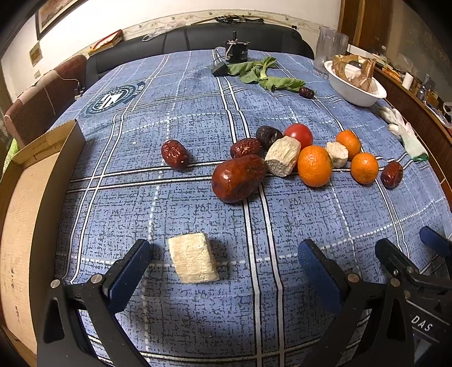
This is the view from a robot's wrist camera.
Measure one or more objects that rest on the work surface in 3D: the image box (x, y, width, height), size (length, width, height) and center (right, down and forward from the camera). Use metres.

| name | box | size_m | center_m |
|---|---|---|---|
| large brown date | [212, 154, 54, 49] | [0.043, 0.024, 0.025] | [0.011, -0.001, 0.128] |
| small orange | [297, 145, 36, 42] | [0.028, 0.026, 0.030] | [0.071, -0.011, 0.132] |
| beige rectangular block | [265, 136, 36, 41] | [0.028, 0.024, 0.024] | [0.048, -0.021, 0.143] |
| large brown date | [161, 139, 28, 31] | [0.028, 0.019, 0.017] | [-0.045, -0.024, 0.149] |

